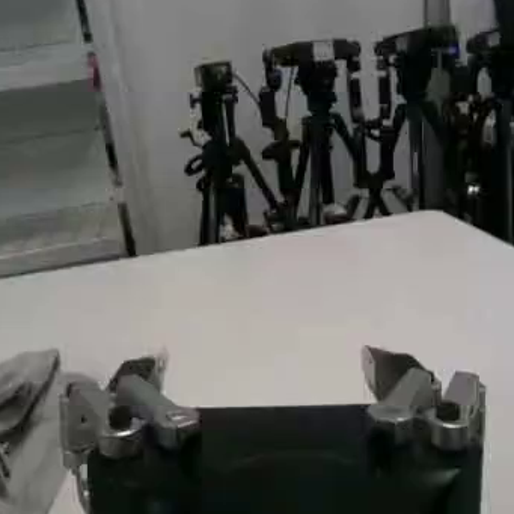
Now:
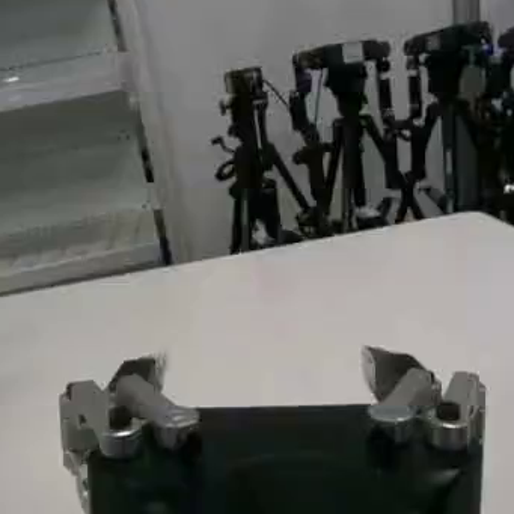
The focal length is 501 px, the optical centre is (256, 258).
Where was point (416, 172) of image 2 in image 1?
[384, 172]
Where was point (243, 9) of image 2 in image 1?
[216, 3]
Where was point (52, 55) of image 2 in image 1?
[18, 41]
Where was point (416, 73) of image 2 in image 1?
[386, 73]
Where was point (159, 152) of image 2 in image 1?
[124, 146]
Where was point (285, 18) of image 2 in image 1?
[258, 14]
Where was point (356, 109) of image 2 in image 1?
[326, 107]
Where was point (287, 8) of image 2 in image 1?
[260, 4]
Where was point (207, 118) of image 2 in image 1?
[176, 111]
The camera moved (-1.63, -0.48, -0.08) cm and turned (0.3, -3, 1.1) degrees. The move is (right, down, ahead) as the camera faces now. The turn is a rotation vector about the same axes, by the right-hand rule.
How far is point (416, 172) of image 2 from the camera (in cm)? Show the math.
In image 1: (384, 172)
Lens distortion: small
Without the rotation = (384, 172) rotated by (-0.3, 3, -1.1) degrees = (411, 171)
Parallax in x = 411 - 416 = -5 px, too small to triangulate
Depth by eye ≈ 140.9 cm
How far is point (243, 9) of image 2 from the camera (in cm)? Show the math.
In image 1: (216, 3)
Lens distortion: small
Without the rotation = (216, 3) rotated by (-0.3, 3, -1.1) degrees = (238, 8)
Parallax in x = 238 - 243 = -5 px, too small to triangulate
Depth by eye ≈ 154.6 cm
